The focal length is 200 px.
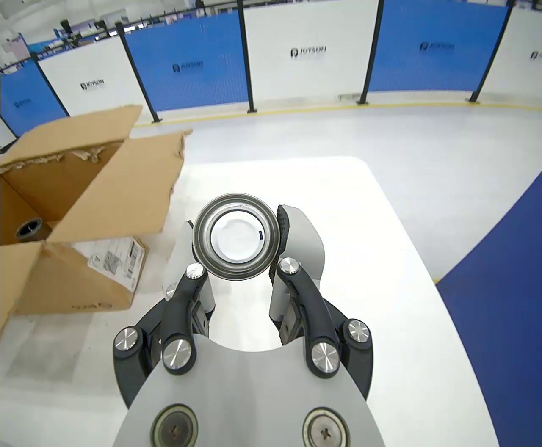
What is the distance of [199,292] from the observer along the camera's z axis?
0.09m

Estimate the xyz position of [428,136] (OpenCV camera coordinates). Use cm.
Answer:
(162.5, -82.4, 192.5)

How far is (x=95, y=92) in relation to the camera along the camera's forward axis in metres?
2.68

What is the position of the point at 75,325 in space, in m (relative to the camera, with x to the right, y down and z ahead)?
(-0.283, 0.157, 0.289)

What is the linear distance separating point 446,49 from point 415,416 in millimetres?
3459

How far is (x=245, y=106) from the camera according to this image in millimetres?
2790

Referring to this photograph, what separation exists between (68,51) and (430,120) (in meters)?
4.50

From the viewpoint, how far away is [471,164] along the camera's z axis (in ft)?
5.12

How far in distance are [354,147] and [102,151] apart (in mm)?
1965

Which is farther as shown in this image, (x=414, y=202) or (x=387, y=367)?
(x=414, y=202)

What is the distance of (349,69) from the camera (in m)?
2.41

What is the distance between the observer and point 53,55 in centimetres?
231.8

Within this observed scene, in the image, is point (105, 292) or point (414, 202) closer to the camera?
point (105, 292)

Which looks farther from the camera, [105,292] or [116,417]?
[105,292]

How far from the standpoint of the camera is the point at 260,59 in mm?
2383

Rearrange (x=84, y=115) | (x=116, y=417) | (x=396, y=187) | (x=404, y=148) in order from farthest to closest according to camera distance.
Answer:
(x=404, y=148), (x=396, y=187), (x=84, y=115), (x=116, y=417)

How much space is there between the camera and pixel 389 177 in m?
1.50

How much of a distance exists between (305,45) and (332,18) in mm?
382

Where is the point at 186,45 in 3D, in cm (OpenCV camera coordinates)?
(-93.1, -205.6, 228.9)

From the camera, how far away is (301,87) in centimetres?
258.6

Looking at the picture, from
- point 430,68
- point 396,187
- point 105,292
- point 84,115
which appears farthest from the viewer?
point 430,68

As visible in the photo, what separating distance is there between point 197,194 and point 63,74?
3.79 metres

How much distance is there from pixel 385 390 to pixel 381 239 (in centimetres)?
21.0
